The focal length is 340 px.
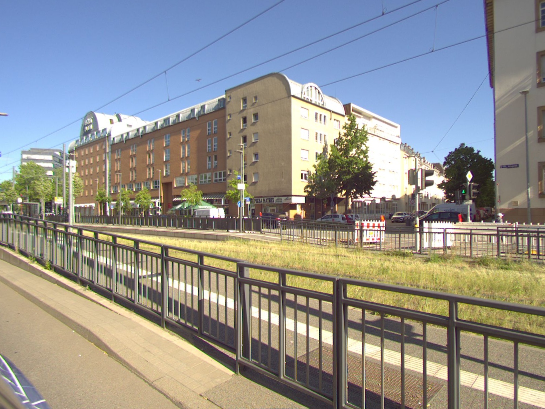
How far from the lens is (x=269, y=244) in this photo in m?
14.7

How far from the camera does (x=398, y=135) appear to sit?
2768 inches

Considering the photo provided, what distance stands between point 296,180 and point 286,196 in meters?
2.72

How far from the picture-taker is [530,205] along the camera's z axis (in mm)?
19503

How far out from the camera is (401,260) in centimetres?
1044

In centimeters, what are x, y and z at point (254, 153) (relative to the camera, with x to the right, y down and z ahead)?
(-241, -694, 4740)

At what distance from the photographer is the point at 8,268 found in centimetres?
836

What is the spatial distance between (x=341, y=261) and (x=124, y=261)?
5812 millimetres

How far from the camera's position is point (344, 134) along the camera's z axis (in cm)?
4534

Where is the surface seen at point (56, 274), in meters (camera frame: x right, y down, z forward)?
(-4.16, 1.31, 6.67)

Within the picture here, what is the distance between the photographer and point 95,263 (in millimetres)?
7756

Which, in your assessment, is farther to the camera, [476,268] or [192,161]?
[192,161]

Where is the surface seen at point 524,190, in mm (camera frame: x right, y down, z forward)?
(14956, -805, 19842)

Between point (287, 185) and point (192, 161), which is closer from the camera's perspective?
point (287, 185)

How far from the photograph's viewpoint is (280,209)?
46.3 metres

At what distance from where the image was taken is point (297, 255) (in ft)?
38.0

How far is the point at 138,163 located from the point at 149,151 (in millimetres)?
5221

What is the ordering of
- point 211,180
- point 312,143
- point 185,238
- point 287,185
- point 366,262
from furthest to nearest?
point 211,180, point 312,143, point 287,185, point 185,238, point 366,262

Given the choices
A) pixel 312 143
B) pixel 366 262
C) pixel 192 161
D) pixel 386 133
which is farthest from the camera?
pixel 386 133

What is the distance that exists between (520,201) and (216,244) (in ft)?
59.4

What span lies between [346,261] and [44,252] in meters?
7.29

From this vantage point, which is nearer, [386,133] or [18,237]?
[18,237]

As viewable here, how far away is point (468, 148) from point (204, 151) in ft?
139
